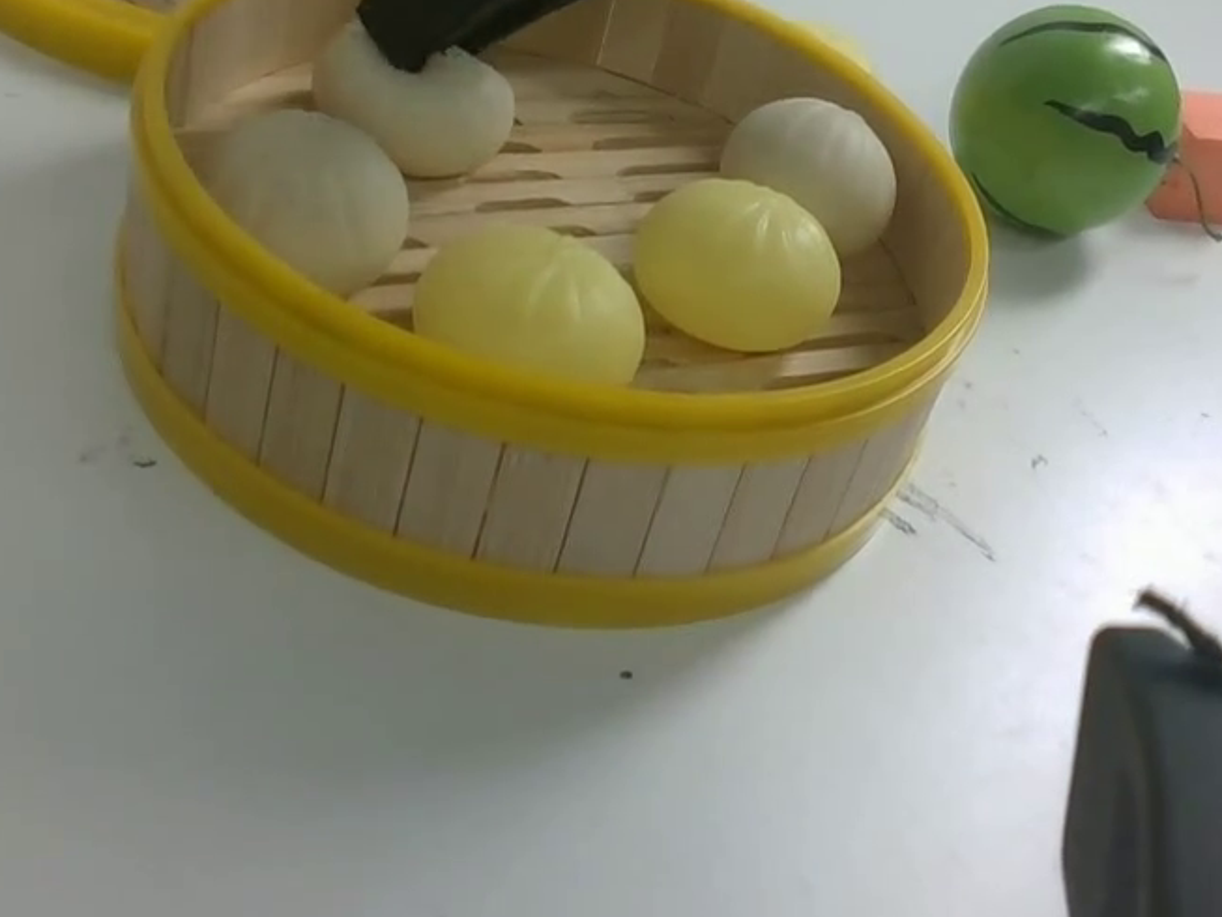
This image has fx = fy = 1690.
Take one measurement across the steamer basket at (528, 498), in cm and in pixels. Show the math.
True size ≈ 20.0 cm
Opposite edges: (122, 233), (960, 348)
Apparent size = √((960 − 122)² + (348 − 233)²) = 846 px
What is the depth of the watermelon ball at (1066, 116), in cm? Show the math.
True size ≈ 7.4 cm
Opposite edges: (1005, 25), (1129, 210)
Apparent size = √((1129 − 1005)² + (210 − 25)²) = 223 px
Depth = focal length × true size ÷ apparent size = 1690 × 7.4 ÷ 223 = 56.1 cm
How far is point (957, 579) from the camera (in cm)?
43.6
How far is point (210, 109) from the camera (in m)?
0.462
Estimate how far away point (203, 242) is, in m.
0.366
